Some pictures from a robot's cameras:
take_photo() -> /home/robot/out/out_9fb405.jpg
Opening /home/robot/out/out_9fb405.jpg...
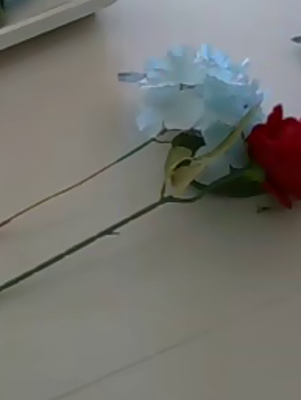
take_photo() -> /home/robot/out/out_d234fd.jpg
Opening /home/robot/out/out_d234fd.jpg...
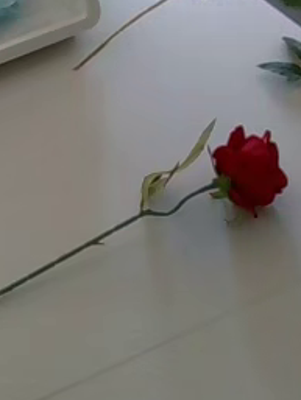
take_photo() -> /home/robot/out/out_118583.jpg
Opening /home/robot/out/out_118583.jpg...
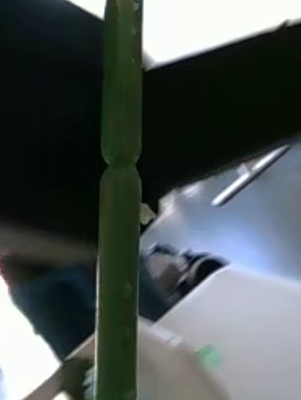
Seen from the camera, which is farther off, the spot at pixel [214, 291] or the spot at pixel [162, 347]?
Comparing how far the spot at pixel [214, 291] and the spot at pixel [162, 347] are from the camera, the farther is the spot at pixel [214, 291].
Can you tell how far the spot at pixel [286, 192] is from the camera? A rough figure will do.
Measured from the camera, the spot at pixel [286, 192] is 340 cm away.
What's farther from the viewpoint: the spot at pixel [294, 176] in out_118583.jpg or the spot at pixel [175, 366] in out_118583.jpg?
Of the two, the spot at pixel [294, 176] in out_118583.jpg and the spot at pixel [175, 366] in out_118583.jpg, the farther is the spot at pixel [294, 176] in out_118583.jpg.
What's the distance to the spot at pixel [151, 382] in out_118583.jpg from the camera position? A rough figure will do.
Measured from the camera, the spot at pixel [151, 382] in out_118583.jpg is 92 cm away.
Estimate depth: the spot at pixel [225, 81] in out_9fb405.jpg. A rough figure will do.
Judging by eye, the spot at pixel [225, 81] in out_9fb405.jpg is 55 cm from the camera.
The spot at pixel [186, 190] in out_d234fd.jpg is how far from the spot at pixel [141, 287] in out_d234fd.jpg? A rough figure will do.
The Euclidean distance from the spot at pixel [141, 287] in out_d234fd.jpg to the spot at pixel [186, 190] in out_d234fd.jpg measures 13 cm.
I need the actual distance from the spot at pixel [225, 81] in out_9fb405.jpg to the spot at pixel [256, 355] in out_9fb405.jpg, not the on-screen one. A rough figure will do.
The spot at pixel [225, 81] in out_9fb405.jpg and the spot at pixel [256, 355] in out_9fb405.jpg are 24 cm apart.
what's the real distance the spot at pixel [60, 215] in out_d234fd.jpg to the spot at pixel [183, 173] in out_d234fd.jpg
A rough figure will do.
Measured point to point, the spot at pixel [60, 215] in out_d234fd.jpg and the spot at pixel [183, 173] in out_d234fd.jpg are 14 cm apart.
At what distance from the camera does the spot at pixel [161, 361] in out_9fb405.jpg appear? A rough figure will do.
The z-distance from the camera to the spot at pixel [161, 361] in out_9fb405.jpg is 48 cm.
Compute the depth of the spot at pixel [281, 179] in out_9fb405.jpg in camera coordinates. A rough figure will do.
Looking through the camera, the spot at pixel [281, 179] in out_9fb405.jpg is about 54 cm away.
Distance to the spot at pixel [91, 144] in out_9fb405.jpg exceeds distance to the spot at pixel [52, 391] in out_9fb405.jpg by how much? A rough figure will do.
Seen from the camera, the spot at pixel [91, 144] in out_9fb405.jpg lies further off than the spot at pixel [52, 391] in out_9fb405.jpg by about 19 cm.
